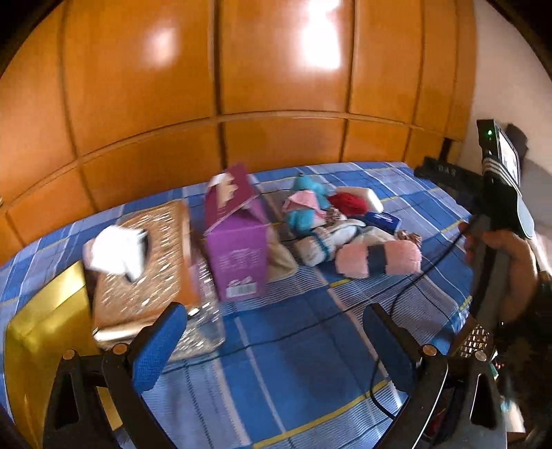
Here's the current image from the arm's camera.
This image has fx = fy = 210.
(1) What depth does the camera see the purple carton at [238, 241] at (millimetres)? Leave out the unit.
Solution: 205
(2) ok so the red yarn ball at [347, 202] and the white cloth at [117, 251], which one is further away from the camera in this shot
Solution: red yarn ball
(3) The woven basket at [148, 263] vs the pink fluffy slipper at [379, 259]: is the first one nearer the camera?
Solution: Yes
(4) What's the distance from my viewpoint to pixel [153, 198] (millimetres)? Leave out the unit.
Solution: 441
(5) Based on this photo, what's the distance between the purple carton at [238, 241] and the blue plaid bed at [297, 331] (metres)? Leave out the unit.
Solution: 0.129
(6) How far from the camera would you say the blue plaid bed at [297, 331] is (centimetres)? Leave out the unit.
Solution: 23.8
